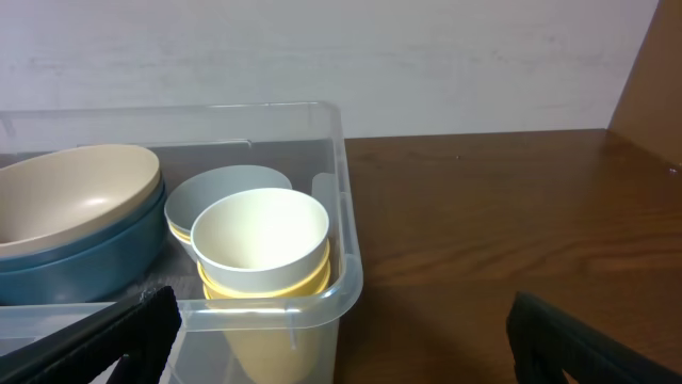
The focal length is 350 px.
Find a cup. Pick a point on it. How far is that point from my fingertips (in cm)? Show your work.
Where the fingertips would meet: at (337, 317), depth ≈ 9.5 cm
Cup: at (259, 233), depth ≈ 22.4 cm
Forward = object depth − fingertip depth = 22.4 − 9.5 = 12.9 cm
Right of the fingertips ≈ -5.1 cm
Down from the fingertips ≈ -0.7 cm
Distance = √(forward² + right² + down²) = √(12.9² + (-5.1)² + (-0.7)²) = 13.9 cm
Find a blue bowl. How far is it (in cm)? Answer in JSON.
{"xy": [83, 276], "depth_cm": 27.5}
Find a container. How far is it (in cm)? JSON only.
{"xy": [280, 137], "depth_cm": 38.1}
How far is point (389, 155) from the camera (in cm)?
56.6
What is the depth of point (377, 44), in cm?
53.8
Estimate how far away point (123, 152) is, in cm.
35.5
